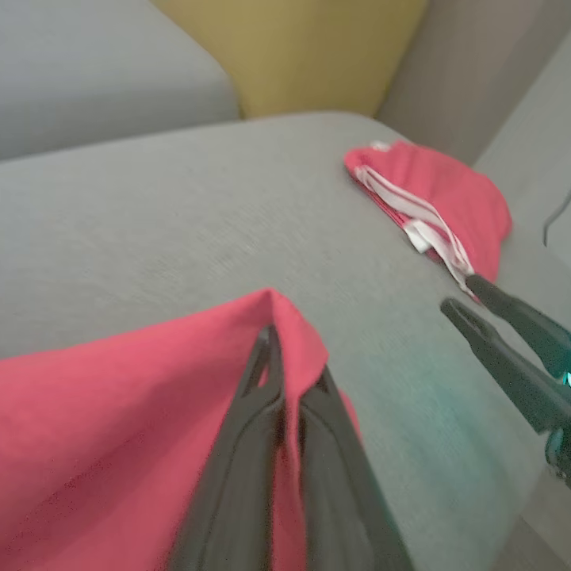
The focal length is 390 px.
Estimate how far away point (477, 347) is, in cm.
20.9
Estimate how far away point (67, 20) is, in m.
0.549
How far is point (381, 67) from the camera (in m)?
0.740
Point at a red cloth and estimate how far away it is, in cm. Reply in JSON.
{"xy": [434, 191], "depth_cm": 45.0}
